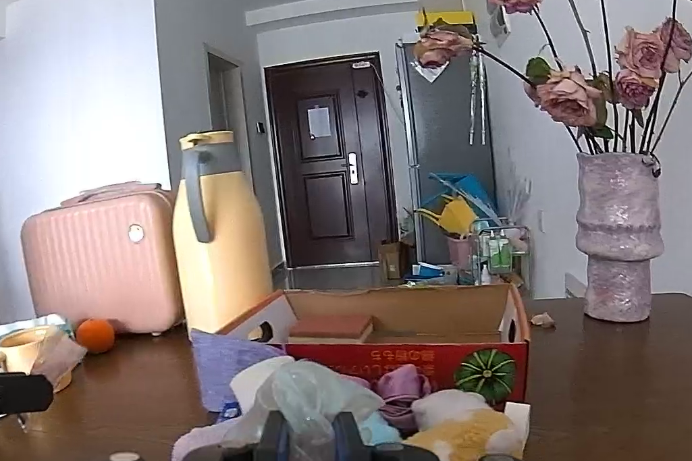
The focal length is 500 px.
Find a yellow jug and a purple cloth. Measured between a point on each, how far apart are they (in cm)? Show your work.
Yellow jug: pixel (220, 242), depth ≈ 69.3 cm
Purple cloth: pixel (220, 358), depth ≈ 48.0 cm
Difference in the image plane ≈ 14.3 cm
Depth difference = 69.3 − 48.0 = 21.3 cm
Total distance = √(difference in the image plane² + depth difference²) = √(14.3² + 21.3²) = 25.7 cm
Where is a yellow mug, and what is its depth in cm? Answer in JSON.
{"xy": [17, 352], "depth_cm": 57.2}
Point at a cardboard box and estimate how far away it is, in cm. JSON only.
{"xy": [430, 328], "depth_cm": 67.1}
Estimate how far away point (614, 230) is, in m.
0.593
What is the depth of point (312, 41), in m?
4.615
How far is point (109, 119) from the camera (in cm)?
291.8
